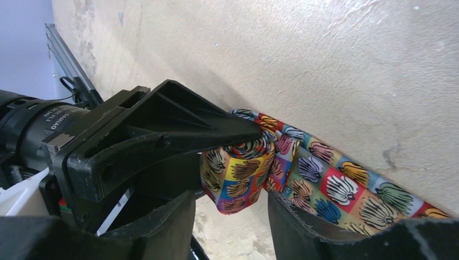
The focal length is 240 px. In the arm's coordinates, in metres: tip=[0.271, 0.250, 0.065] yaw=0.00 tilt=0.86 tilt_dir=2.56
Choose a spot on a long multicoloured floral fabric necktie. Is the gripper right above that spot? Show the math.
Long multicoloured floral fabric necktie: pixel (286, 162)
Where the gripper would land: (266, 170)
Gap right in the picture: about 0.011 m
Gap up in the picture: about 0.007 m
Picture right, in the arm's axes = (cos(yaw), sin(yaw)) = (cos(0.00), sin(0.00)) = (1.000, 0.000)
Picture up, in the arm's axes = (-sin(yaw), cos(yaw)) = (0.000, 1.000)
Move = gap right * picture right + gap up * picture up = 0.011 * (1.000, 0.000) + 0.007 * (0.000, 1.000) = (0.011, 0.007) m
Goal = tip + move = (0.271, 0.250) + (0.011, 0.007) = (0.282, 0.257) m
Distance to move = sqrt(0.011^2 + 0.007^2) = 0.013 m
Lined up (within 0.02 m)? 0.013 < 0.02, so yes
